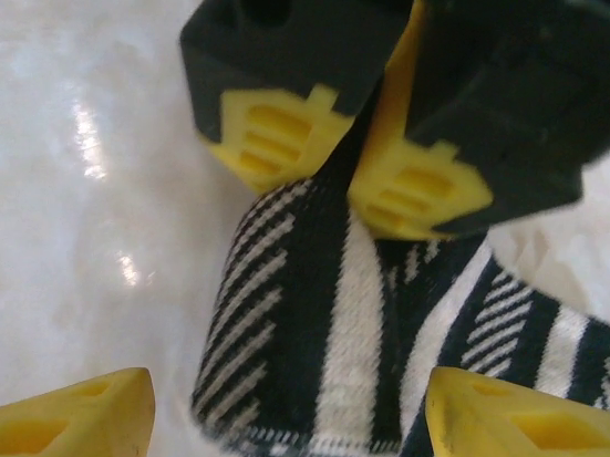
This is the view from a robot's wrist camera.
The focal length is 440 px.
How much distance separates the camera from the point at column 185, row 377?
=> 11.2 cm
How much distance separates the camera from the point at column 174, row 122?
=> 12.6 cm
How much distance separates the camera from the point at column 224, row 454?
=> 11.2 cm
How much distance separates the camera from the point at column 117, row 91?
=> 12.1 cm
How much distance separates the camera from the point at column 307, row 430?
=> 7.8 cm
